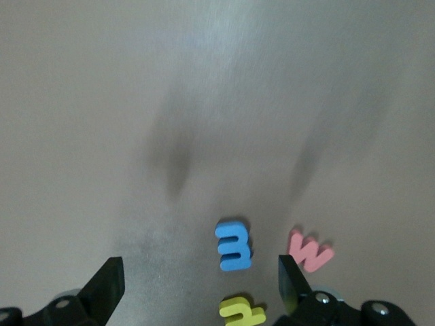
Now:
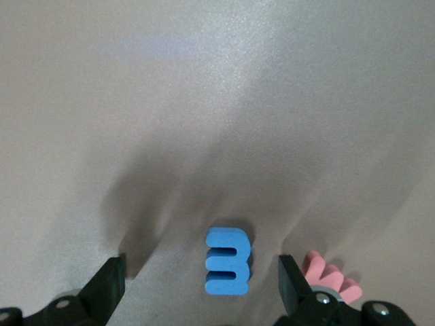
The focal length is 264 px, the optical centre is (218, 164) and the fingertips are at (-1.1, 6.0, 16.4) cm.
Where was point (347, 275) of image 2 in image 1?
[322, 243]
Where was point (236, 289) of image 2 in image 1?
[243, 265]
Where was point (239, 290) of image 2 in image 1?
[245, 265]
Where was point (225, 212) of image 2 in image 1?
[226, 212]
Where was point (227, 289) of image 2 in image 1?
[236, 266]
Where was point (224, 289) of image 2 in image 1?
[234, 266]
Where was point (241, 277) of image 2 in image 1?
[245, 255]
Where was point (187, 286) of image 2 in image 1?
[208, 268]
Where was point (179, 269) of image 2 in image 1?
[199, 257]
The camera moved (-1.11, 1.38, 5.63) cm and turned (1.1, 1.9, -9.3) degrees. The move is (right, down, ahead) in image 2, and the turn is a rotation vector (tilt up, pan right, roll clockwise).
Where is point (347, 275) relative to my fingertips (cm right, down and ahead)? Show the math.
In image 1: (322, 243)
Lens distortion: small
Without the rotation = (322, 243) rotated by (-1.1, -1.9, 9.3) degrees = (298, 263)
Disparity in x = 298 - 347 = -49 px
Pixels from centre = 298 - 218 = 80 px
Depth = (focal length * move right - pixels from centre * move ahead) / disparity = (264 * (-1.11) - 80 * 5.63) / (-49) = (-293.04 - 450.4) / (-49) = -743.44 / (-49) = 15.2 cm
Right of the camera = (x - centre x) * depth / focal length = (347 - 218) * 15.2 / 264 = 7.4 cm
Down from the camera = (y - centre y) * depth / focal length = (275 - 164) * 15.2 / 264 = 6.4 cm
Offset = (right, down, depth) - fingertips = (7.4, 6.4, 15.2) - (-1.1, 6.0, 16.4) = (8.5, 0.4, -1.2) cm
Between the fingers? no
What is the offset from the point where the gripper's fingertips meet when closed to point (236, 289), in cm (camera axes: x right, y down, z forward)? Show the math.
In image 1: (243, 265)
Lens distortion: small
Without the rotation = (243, 265) rotated by (-1.1, -1.9, 9.3) degrees = (217, 273)
Disparity in x = 217 - 236 = -19 px
Pixels from centre = 217 - 218 = -1 px
Depth = (focal length * move right - pixels from centre * move ahead) / disparity = (264 * (-1.11) - (-1) * 5.63) / (-19) = (-293.04 - (-5.63)) / (-19) = -287.41 / (-19) = 15.1 cm
Right of the camera: about 1.0 cm
Down from the camera: about 7.3 cm
Offset = (right, down, depth) - fingertips = (1.0, 7.3, 15.1) - (-1.1, 6.0, 16.4) = (2.1, 1.3, -1.3) cm
Between the fingers? maybe
